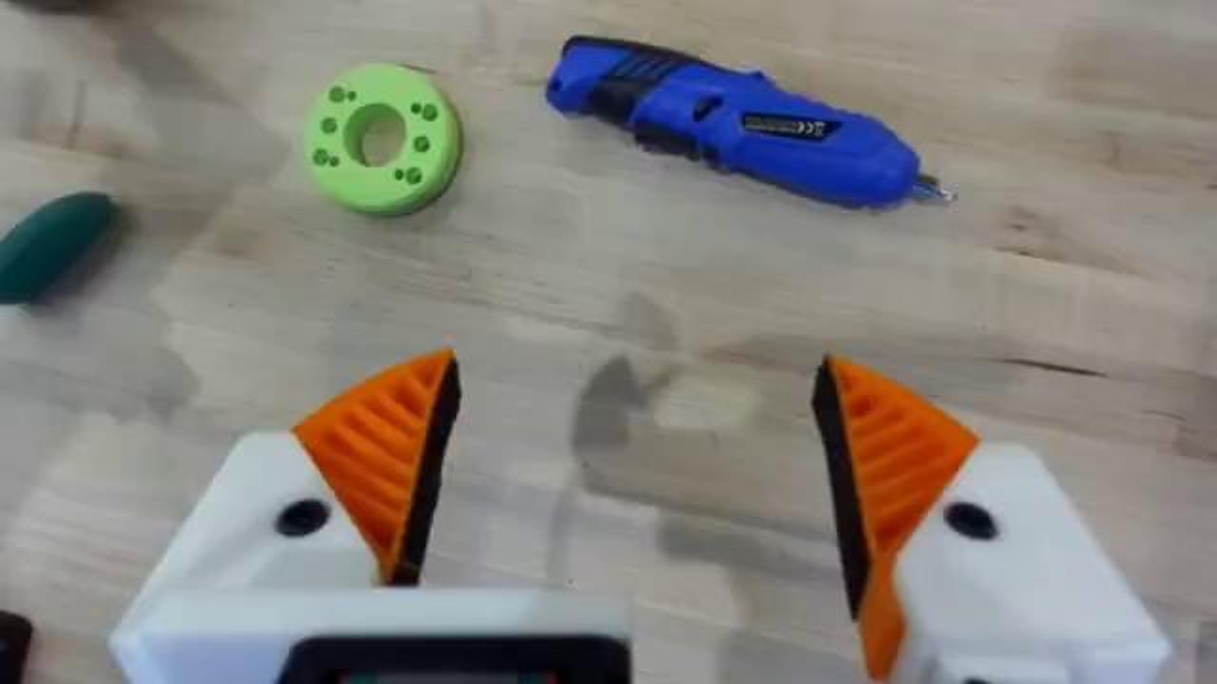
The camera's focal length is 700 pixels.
Q: How much is the width of the blue cylindrical powered screwdriver? [cm] Just the number.
A: 5.0
Q: Tell me how far into the scene the blue cylindrical powered screwdriver sits, measured from the camera. [cm] Just the number.
A: 36.7
Q: Give me a length estimate for the blue cylindrical powered screwdriver. [cm] Just the number.
A: 22.1
